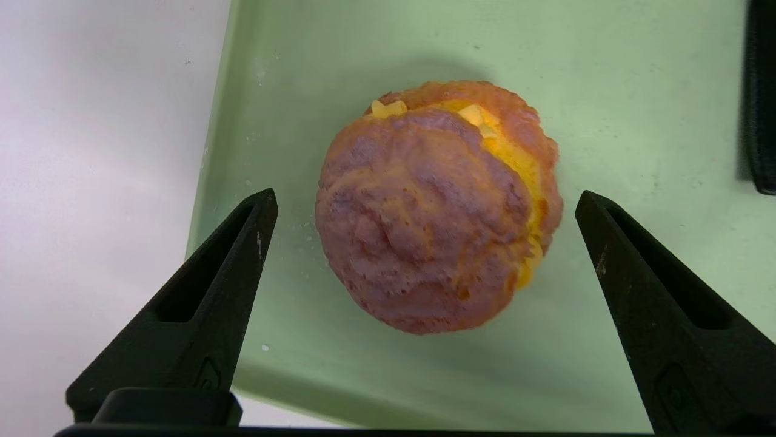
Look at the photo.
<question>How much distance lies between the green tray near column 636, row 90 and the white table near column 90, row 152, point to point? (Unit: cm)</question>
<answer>~20.8 cm</answer>
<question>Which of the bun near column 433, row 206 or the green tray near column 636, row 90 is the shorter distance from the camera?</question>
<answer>The bun, it seems.</answer>
